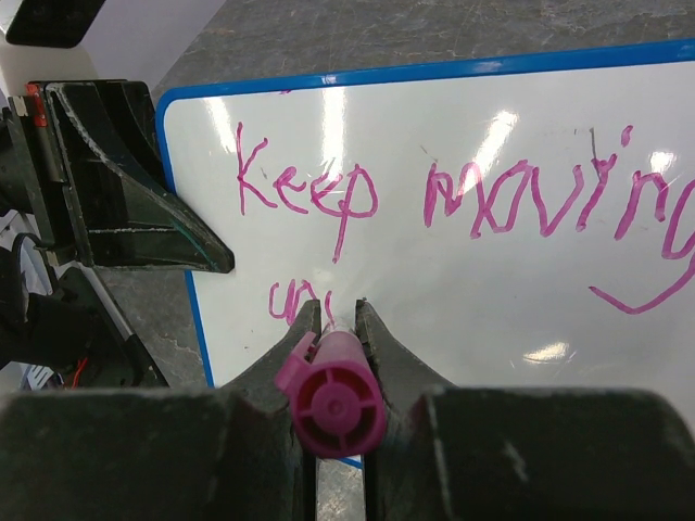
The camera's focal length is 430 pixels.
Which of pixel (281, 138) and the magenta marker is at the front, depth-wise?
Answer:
magenta marker
